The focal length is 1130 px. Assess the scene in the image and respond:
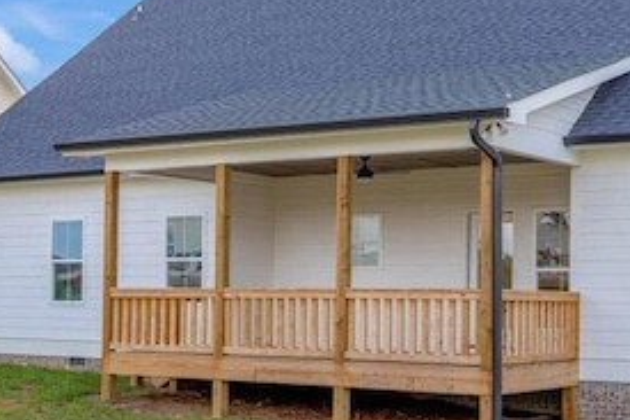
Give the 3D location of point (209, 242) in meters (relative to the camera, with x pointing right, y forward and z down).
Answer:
(-1.58, 17.38, 0.50)

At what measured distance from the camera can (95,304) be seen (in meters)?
18.5

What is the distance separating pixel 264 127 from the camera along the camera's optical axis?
13468 millimetres

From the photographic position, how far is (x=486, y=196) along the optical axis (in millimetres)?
12007

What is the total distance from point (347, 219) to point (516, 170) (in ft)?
10.4

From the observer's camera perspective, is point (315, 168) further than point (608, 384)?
Yes

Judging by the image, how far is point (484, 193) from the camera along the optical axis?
1204cm

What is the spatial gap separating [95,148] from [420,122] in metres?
5.06

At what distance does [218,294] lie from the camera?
14.2 metres

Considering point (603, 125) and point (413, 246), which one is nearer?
point (603, 125)

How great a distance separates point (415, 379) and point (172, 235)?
6645 millimetres

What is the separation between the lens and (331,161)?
49.3 ft

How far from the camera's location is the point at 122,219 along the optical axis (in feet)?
60.9

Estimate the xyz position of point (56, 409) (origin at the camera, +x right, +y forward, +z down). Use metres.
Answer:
(-3.15, 13.98, 2.45)

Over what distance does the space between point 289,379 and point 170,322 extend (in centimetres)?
224

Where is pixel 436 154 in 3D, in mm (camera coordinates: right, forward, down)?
(1450, 13433, -652)

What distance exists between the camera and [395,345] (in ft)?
41.7

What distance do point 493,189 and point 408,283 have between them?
4.29 meters

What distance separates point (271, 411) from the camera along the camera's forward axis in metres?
14.3

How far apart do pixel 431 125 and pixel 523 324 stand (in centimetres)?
245
